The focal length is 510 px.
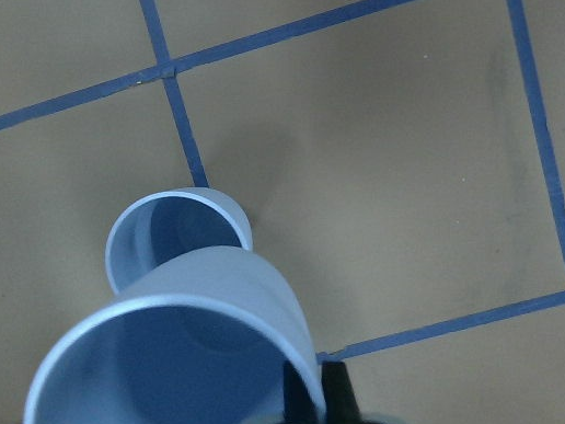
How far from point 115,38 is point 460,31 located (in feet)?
0.78

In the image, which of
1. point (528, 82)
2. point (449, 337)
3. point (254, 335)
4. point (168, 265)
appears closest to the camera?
point (168, 265)

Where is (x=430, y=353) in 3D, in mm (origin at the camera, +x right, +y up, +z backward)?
(111, -106, -383)

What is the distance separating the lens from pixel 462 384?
0.39m

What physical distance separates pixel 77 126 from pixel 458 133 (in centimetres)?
27.1

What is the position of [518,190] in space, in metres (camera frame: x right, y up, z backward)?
(0.166, 0.015, -0.361)

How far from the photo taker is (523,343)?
1.242ft

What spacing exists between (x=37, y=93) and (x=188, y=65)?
11.2 cm

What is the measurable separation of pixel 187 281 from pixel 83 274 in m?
0.25

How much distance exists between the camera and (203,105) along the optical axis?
1.182ft

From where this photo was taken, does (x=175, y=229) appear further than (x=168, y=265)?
Yes

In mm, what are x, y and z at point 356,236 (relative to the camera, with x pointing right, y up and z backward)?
(54, -18, -371)

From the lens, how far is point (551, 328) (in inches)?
14.80

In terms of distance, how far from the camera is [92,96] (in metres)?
0.36

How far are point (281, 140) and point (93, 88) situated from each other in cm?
13.9

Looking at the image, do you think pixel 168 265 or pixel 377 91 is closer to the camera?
pixel 168 265

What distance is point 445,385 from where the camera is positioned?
0.39 metres

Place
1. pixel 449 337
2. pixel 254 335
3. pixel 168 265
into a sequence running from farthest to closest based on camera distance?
pixel 449 337 → pixel 254 335 → pixel 168 265

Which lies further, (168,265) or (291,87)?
(291,87)

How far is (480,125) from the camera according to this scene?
35.5 centimetres

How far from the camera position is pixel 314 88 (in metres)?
0.35

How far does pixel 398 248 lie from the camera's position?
1.217ft
